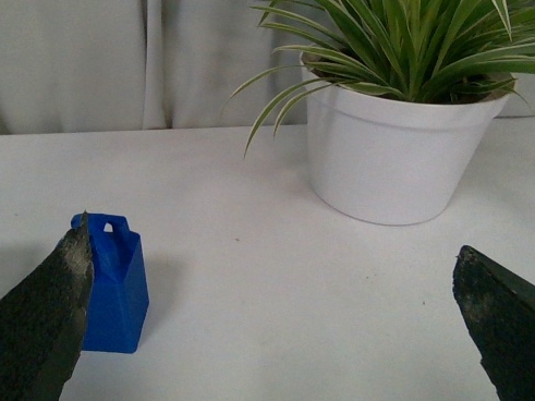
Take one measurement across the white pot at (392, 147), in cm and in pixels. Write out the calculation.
Actual size ≈ 14.1 cm
Edges: (309, 154), (470, 159)
Size in pixels = √((470 - 309)² + (159 - 154)²) = 161 px
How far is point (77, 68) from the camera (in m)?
0.519
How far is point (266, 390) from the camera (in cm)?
26.9
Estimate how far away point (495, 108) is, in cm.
33.1
